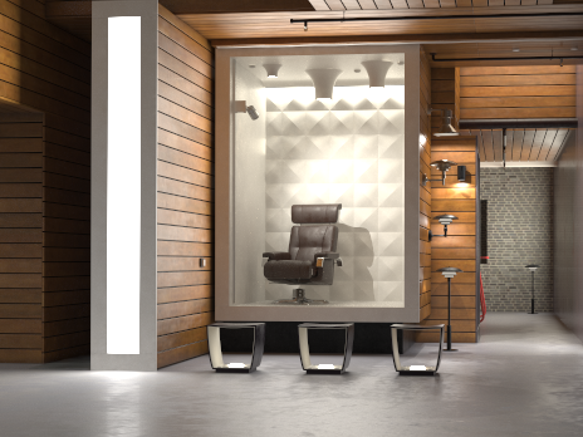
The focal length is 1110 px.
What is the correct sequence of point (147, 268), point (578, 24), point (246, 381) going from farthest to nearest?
point (578, 24)
point (147, 268)
point (246, 381)

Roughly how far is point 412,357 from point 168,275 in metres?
2.49

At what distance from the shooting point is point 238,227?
11346 millimetres

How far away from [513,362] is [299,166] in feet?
12.4

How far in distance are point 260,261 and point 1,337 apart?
129 inches

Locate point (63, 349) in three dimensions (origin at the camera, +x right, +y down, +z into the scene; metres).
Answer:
(-2.10, 1.22, 10.40)

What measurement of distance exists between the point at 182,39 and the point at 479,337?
5.39 meters

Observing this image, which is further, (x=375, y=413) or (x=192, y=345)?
(x=192, y=345)

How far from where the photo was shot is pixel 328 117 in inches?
494

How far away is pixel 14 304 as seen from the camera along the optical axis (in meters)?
10.0

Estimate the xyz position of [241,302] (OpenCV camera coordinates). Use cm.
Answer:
(-51, 86, 1148)

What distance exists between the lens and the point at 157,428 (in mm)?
6078

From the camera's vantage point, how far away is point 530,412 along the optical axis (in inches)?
260

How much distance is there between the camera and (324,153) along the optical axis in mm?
12543

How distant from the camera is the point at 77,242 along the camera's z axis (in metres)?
10.8

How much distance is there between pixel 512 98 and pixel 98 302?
253 inches

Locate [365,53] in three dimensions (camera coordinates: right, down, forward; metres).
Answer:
(0.72, -1.60, 10.80)

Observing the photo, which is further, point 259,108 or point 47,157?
point 259,108

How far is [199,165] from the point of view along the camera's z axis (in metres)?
10.6

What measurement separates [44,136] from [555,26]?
4.72 metres

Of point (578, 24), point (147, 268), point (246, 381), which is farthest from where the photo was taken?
point (578, 24)

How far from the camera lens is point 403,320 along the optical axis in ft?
34.9
